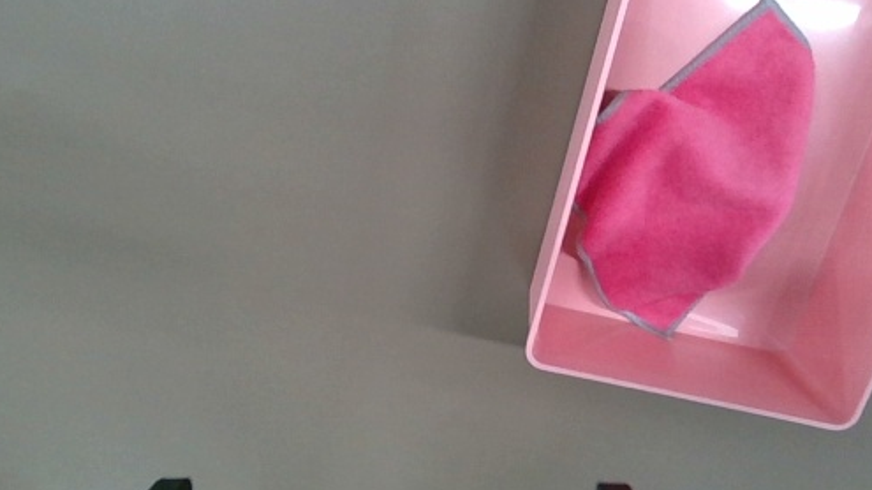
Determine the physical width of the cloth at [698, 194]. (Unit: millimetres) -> About 142 mm.
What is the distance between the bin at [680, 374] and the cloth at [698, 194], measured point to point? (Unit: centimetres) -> About 13.2 cm.
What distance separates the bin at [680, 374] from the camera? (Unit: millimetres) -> About 500 mm.
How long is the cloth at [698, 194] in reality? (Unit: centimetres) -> About 21.7 cm.
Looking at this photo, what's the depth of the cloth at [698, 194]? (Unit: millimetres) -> About 488 mm.
